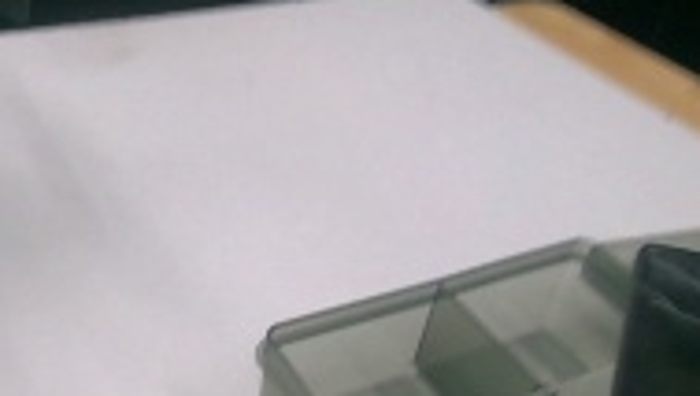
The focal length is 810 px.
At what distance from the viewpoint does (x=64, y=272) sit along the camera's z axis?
29.6 cm

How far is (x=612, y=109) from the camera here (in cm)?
48.8

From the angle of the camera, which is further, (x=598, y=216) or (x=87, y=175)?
(x=598, y=216)

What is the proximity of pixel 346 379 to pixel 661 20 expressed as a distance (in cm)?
143.1

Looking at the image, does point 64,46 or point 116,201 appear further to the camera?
point 64,46

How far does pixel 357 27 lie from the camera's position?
0.53 metres

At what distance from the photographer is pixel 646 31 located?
5.134 ft

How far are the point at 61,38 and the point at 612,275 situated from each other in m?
0.32

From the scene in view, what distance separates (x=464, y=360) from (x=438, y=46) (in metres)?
0.30

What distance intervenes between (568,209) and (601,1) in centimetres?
126.0

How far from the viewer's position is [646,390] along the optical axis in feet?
0.30

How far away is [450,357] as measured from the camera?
0.27 metres

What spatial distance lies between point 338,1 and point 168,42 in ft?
0.45

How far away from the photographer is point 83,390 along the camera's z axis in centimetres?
25.2

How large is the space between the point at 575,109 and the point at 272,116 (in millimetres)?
174

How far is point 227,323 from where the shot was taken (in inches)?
11.48

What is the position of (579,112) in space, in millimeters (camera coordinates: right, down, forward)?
(123, -46, 479)

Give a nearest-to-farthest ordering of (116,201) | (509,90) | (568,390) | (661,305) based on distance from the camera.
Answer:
(661,305), (568,390), (116,201), (509,90)

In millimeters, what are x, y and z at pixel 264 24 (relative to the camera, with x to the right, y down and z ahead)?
(-55, -109, 511)

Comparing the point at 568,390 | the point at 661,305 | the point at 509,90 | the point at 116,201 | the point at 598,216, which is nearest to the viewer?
the point at 661,305

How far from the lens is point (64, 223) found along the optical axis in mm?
319

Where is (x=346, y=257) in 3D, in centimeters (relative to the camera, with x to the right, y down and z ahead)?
(-0.3, 2.4, 33.6)

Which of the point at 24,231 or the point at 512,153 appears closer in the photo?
the point at 24,231
